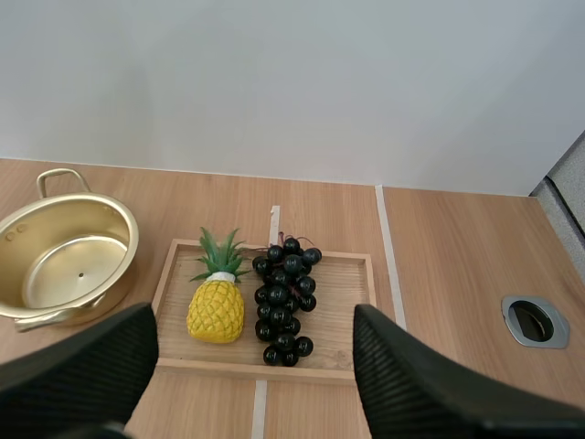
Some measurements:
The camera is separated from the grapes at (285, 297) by 38.3 centimetres.
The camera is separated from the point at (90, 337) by 8.4 centimetres.
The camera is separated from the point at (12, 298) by 38.9 centimetres.
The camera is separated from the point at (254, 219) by 52.0 centimetres.
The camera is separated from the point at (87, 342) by 8.1 centimetres.
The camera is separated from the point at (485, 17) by 37.6 centimetres.
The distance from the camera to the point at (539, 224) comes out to 55.1 centimetres.
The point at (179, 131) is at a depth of 50.8 centimetres.
